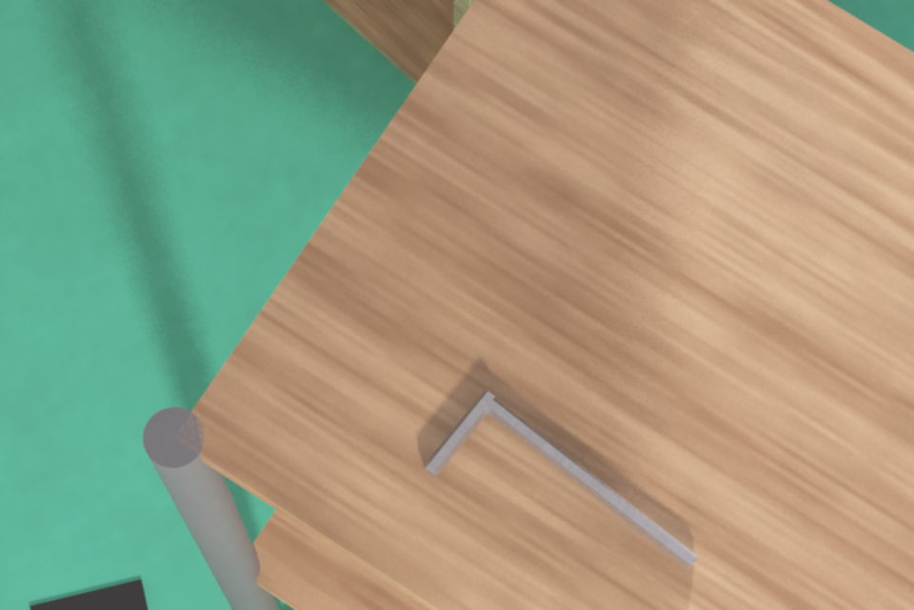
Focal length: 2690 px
How far away from the viewer does the hex key near 559,461 sit? Roughly is fine.
=> 0.8m.
i need the depth for the point at 372,36
Roughly is fine.
=> 1.4m.
dist the hex key near 559,461 to the point at 180,395? Roughly is fine.
=> 0.6m.
I need the depth offset of the point at 141,597 relative to the point at 701,475, please. Roughly is fine.
=> 0.5m.
What is the depth value of the point at 94,609? Roughly is fine.
=> 1.4m.
Straight-line distance, the point at 372,36 to the point at 141,597? Roughly is fine.
=> 0.3m.
